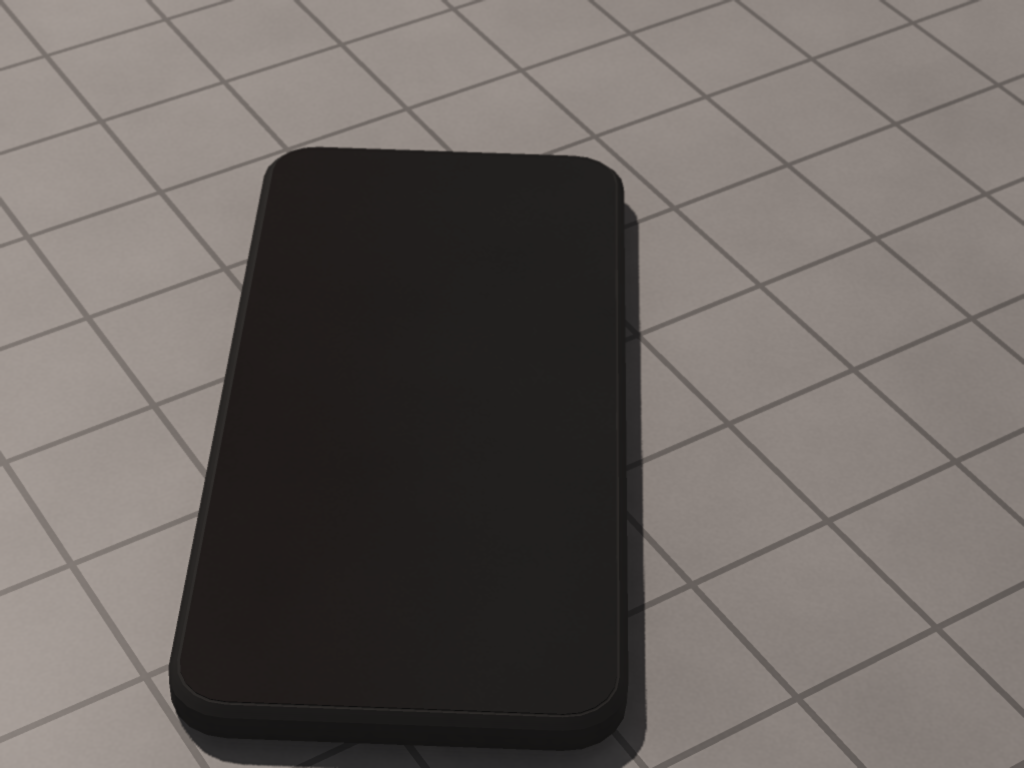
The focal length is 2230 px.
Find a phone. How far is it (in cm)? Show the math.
Pixel: (418, 460)
Edge pixels: (212, 440), (626, 455)
Size in the image = sqrt((626 - 212)^2 + (455 - 440)^2) = 414 px
Physical size ≈ 7.4 cm
Depth = focal length * physical size / size in the image = 2230 * 7.4 / 414 = 39.9 cm
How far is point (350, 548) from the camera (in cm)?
37.8
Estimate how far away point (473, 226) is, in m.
0.45
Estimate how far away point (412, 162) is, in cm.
46.1
